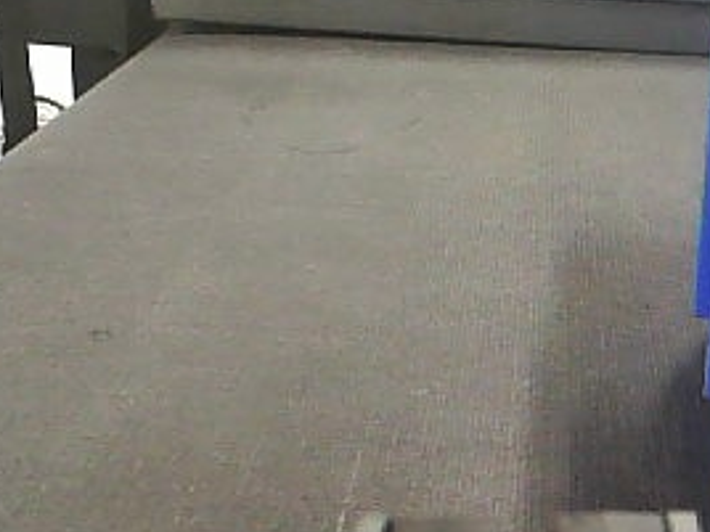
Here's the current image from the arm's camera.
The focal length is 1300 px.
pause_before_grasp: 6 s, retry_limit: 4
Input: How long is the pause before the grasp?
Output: 6 seconds
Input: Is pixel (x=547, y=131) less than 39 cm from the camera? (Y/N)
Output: N.
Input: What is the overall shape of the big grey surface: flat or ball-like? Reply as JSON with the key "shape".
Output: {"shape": "flat"}
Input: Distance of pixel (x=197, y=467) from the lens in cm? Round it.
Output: 44
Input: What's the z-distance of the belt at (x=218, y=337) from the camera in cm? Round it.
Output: 52
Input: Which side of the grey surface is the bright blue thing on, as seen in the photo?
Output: The bright blue thing is on the right side of the grey surface.
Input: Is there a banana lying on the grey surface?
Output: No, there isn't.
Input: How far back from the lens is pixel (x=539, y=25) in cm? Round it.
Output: 98
